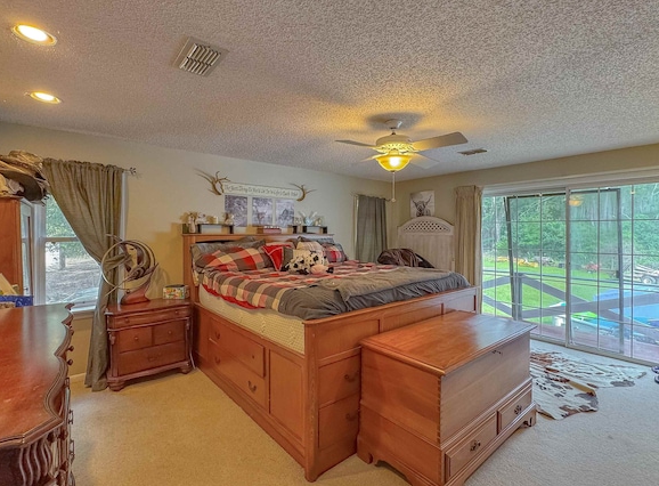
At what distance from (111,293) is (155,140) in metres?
1.61

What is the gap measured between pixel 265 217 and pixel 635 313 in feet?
15.2

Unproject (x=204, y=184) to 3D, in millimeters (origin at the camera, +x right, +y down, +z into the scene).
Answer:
(-1504, -702, 3904)

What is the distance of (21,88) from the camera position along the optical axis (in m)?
2.18

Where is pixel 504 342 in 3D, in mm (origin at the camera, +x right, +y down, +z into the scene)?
(1132, 648, 2072)

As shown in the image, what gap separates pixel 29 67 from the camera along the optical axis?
75.5 inches

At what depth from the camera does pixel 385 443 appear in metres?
1.90

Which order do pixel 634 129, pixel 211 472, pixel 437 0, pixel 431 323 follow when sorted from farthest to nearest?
pixel 634 129
pixel 431 323
pixel 211 472
pixel 437 0

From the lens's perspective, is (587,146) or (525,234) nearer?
(587,146)

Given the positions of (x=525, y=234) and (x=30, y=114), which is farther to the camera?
(x=525, y=234)

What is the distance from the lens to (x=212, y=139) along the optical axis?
132 inches

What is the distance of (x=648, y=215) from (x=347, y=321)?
153 inches

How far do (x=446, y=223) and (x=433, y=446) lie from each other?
3.98 meters

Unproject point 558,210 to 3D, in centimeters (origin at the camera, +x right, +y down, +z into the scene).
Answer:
(300, -42, 423)

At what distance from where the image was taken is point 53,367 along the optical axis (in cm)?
98

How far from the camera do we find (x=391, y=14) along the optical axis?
4.73 ft

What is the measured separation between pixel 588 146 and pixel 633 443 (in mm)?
2916

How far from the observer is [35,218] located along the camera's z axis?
9.84 feet

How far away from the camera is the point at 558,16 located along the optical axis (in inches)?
56.9

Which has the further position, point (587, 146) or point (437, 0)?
point (587, 146)

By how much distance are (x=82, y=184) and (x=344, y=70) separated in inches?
107

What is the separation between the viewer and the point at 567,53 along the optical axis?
1734 millimetres

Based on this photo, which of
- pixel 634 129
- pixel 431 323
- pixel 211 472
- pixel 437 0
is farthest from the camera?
pixel 634 129
